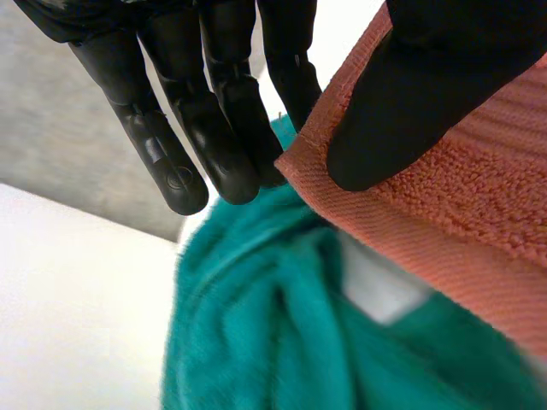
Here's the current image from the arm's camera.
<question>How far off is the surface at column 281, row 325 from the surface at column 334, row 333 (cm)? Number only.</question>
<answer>3.0</answer>
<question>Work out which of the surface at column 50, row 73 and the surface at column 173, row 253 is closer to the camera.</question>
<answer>surface at column 50, row 73</answer>
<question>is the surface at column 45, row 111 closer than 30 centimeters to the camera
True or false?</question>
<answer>False.</answer>
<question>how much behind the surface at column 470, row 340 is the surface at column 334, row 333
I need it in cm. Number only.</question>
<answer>2.8</answer>
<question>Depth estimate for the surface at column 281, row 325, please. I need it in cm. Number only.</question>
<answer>17.0</answer>
